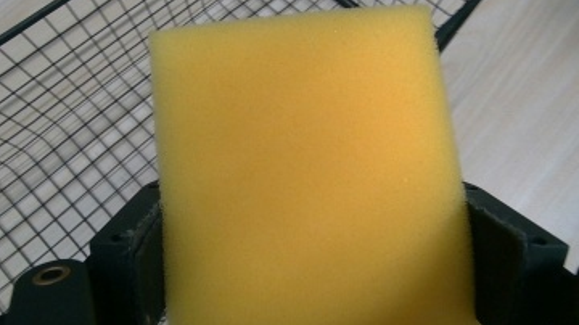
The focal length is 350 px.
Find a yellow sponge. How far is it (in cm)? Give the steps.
Pixel: (306, 190)
Edges: (162, 208), (460, 184)
Span in the image = √((460 - 162)² + (208 - 184)²) = 299 px
Physical span ≈ 6.9 cm
Depth = focal length × physical span / span in the image = 350 × 6.9 / 299 = 8.1 cm
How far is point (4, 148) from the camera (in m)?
0.23
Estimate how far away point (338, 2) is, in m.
0.27
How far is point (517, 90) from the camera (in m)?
0.25
